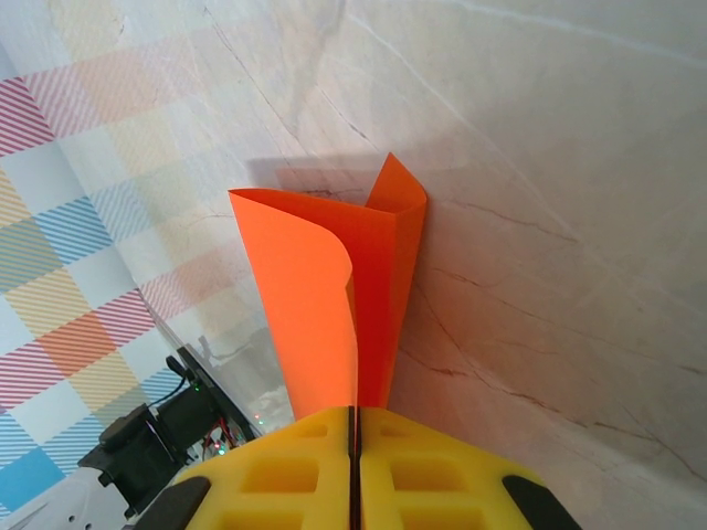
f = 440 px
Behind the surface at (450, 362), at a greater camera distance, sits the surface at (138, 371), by 695 mm.
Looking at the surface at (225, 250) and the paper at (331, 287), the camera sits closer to the paper at (331, 287).
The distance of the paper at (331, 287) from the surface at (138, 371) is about 818 mm.
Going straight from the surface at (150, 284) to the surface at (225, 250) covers 370 mm.
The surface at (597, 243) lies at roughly 61 mm from the camera.
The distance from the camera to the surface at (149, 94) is 181 mm.
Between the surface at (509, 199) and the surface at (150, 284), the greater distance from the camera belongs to the surface at (150, 284).
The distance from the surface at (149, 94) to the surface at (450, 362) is 163 mm.
